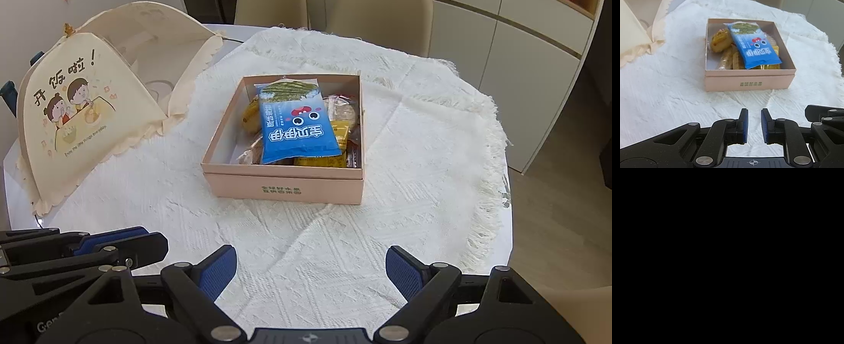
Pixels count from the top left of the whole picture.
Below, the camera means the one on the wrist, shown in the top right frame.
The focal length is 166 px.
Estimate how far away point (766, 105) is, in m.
0.35
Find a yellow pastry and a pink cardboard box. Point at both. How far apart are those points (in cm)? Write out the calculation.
Yellow pastry: at (719, 39), depth ≈ 39.8 cm
Pink cardboard box: at (749, 82), depth ≈ 35.2 cm
Offset in the image plane ≈ 12.5 cm
Depth offset = 39.8 − 35.2 = 4.6 cm
Total distance = √(offset in the image plane² + depth offset²) = √(12.5² + 4.6²) = 13.3 cm
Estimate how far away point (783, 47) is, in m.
0.41
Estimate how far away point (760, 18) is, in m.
0.59
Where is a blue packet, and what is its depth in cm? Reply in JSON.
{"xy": [753, 47], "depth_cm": 35.8}
